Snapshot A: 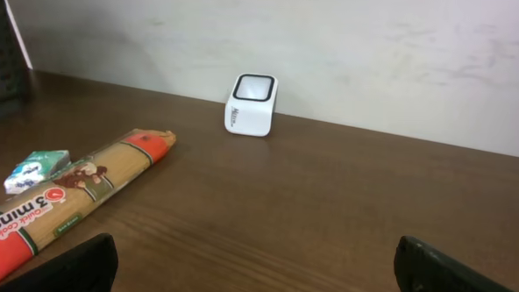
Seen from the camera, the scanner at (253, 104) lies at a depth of 53.2 cm.
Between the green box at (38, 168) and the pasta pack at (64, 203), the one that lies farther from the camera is the green box.
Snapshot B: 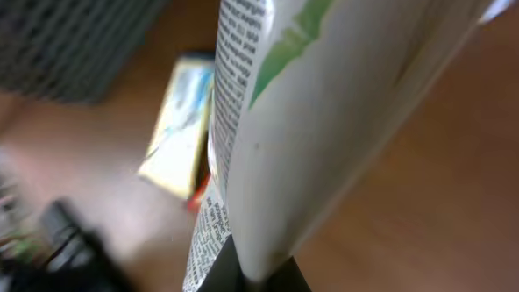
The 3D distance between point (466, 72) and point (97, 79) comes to 62.7 cm.
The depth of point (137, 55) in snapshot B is 59.5 cm.
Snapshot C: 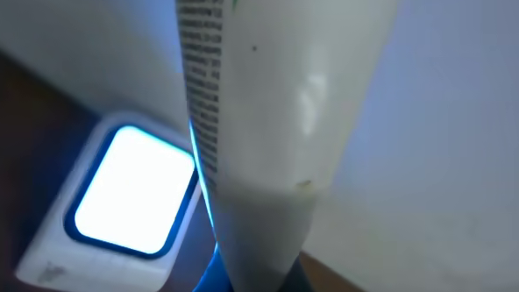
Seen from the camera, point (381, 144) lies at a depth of 23.1 cm.
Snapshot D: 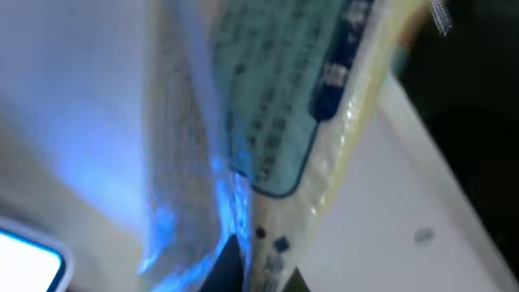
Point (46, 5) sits 20.7 cm from the camera.
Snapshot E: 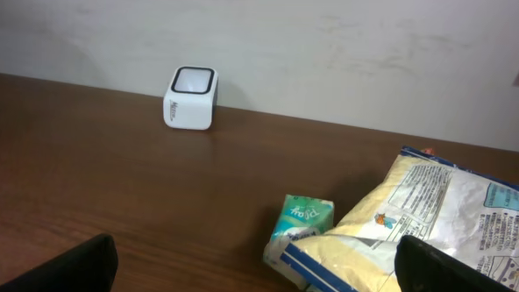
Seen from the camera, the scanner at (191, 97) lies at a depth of 51.6 cm.
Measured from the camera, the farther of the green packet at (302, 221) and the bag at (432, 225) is the green packet.
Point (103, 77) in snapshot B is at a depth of 58.1 cm.
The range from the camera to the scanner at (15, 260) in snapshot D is 21.3 cm.
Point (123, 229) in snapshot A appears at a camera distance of 32.8 cm.
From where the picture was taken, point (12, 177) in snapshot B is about 69.1 cm away.
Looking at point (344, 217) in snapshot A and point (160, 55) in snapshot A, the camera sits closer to point (344, 217) in snapshot A.
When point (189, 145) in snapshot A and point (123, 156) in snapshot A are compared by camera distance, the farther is point (189, 145) in snapshot A.
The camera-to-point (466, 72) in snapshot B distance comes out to 34.4 cm.
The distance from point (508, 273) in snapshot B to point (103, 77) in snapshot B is 69.8 cm.
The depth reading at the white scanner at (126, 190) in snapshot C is 18.9 cm.
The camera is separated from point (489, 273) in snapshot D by 31.4 cm.
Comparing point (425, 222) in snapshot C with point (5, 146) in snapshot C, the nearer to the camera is point (5, 146) in snapshot C.
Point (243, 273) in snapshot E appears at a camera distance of 28.2 cm.
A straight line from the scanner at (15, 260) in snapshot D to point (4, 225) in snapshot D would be 3.0 cm long.
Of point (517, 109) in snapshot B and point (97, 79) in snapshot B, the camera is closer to point (517, 109) in snapshot B.
